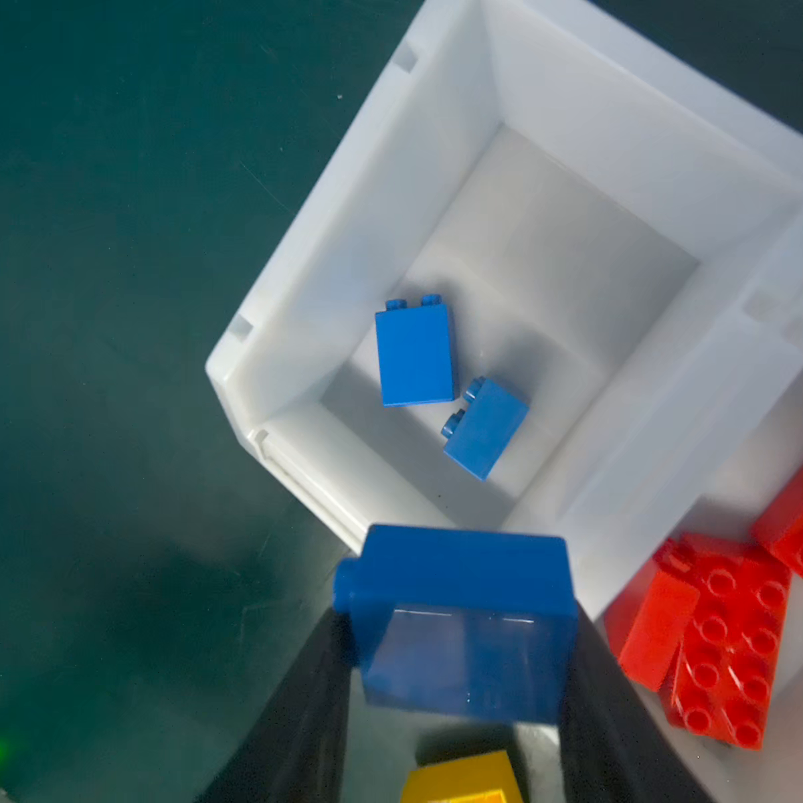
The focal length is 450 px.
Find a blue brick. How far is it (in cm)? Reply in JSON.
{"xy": [462, 619], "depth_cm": 7.8}
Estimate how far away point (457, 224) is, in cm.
20.2
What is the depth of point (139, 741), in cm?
25.1
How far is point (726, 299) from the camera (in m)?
0.12
